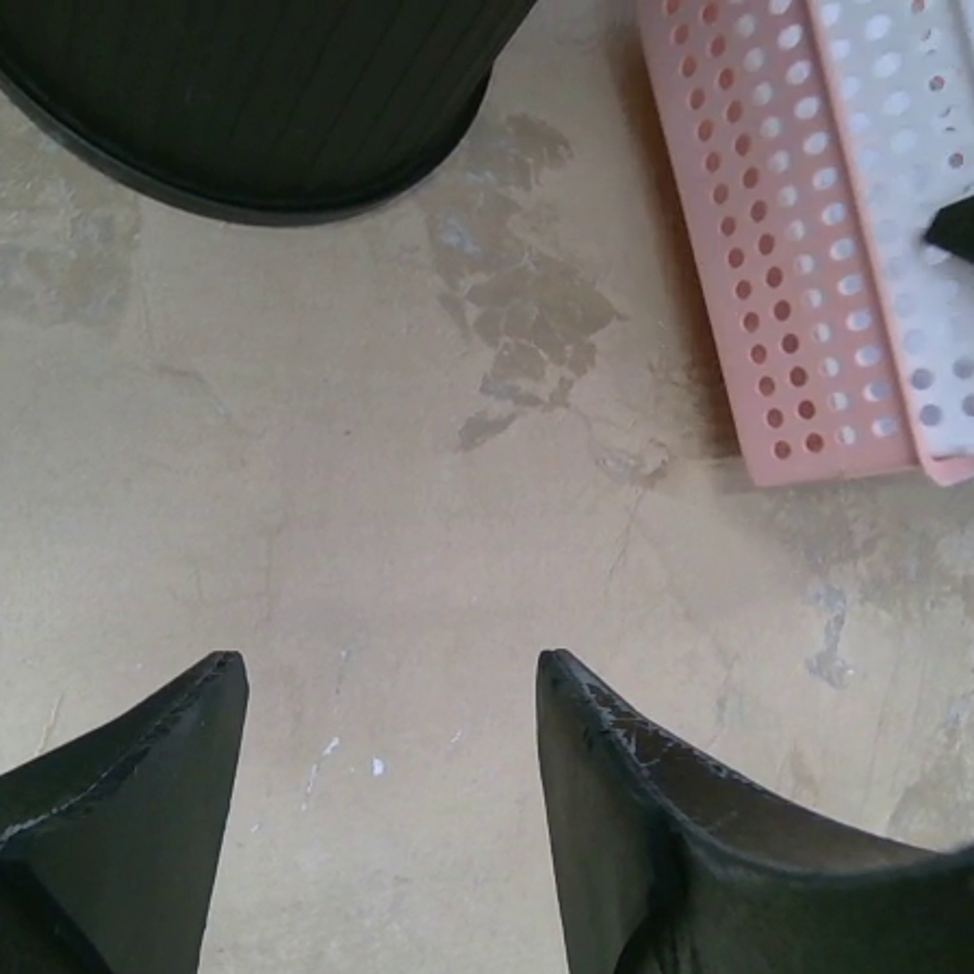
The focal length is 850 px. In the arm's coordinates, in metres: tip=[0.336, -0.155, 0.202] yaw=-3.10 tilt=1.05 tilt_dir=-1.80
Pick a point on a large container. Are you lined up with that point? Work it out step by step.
Large container: pixel (235, 109)
Where the gripper would land, going straight down: (193, 666)
Gap right in the picture ~ -0.007 m (measured parallel to the ground, though from here the point appears right of the landing spot)
Gap up in the picture ~ 0.184 m
Picture right, in the arm's axes = (cos(yaw), sin(yaw)) = (cos(-3.10), sin(-3.10)) = (-0.999, -0.042)
Picture up, in the arm's axes = (-sin(yaw), cos(yaw)) = (0.042, -0.999)
Move = gap right * picture right + gap up * picture up = -0.007 * (-0.999, -0.042) + 0.184 * (0.042, -0.999) = (0.015, -0.184) m
New position = tip + move = (0.336, -0.155) + (0.015, -0.184) = (0.351, -0.339) m
Length of the move = sqrt(0.015**2 + (-0.184)**2) = 0.185 m
Lined up (within 0.02 m)? 0.185 >= 0.02, so no
